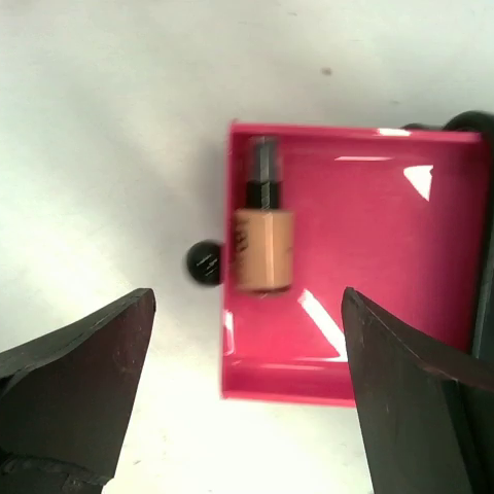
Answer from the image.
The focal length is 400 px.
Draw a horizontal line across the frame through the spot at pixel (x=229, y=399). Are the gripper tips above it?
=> yes
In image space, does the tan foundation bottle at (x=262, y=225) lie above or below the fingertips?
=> above
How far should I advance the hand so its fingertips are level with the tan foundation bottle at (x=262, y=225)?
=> 3.2 in
